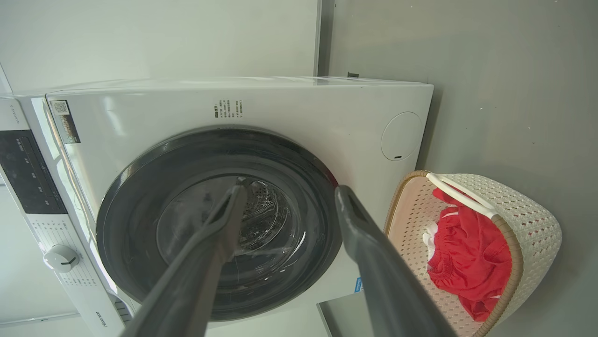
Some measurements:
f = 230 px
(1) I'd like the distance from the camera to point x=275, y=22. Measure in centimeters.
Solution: around 87.4 centimeters
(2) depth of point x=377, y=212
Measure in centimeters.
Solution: around 58.2 centimeters
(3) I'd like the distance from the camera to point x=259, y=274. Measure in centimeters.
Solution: around 59.8 centimeters
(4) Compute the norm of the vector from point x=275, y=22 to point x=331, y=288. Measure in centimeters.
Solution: around 97.2 centimeters
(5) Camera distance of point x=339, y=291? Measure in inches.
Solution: around 27.1 inches
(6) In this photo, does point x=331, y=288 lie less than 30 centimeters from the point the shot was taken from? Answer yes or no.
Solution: no
